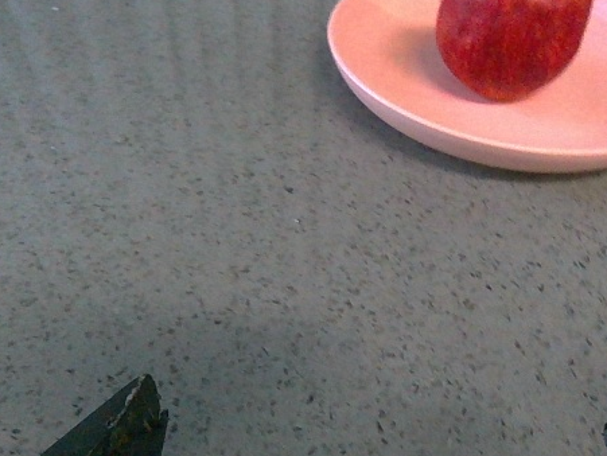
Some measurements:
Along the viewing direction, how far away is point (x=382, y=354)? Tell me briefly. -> Point (x=382, y=354) has a depth from the camera of 0.181 m.
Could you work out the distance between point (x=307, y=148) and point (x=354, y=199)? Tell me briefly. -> The direct distance between point (x=307, y=148) and point (x=354, y=199) works out to 0.042 m.
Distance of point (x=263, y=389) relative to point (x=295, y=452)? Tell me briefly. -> The distance separating point (x=295, y=452) and point (x=263, y=389) is roughly 0.024 m.
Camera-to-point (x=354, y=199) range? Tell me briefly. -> The distance from the camera to point (x=354, y=199) is 0.237 m.
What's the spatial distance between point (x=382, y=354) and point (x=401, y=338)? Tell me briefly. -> Point (x=401, y=338) lies at a distance from point (x=382, y=354) of about 0.010 m.
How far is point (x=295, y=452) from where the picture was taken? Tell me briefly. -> In this image, the depth of point (x=295, y=452) is roughly 0.158 m.
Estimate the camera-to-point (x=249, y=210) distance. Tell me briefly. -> The distance between the lens and point (x=249, y=210) is 0.233 m.
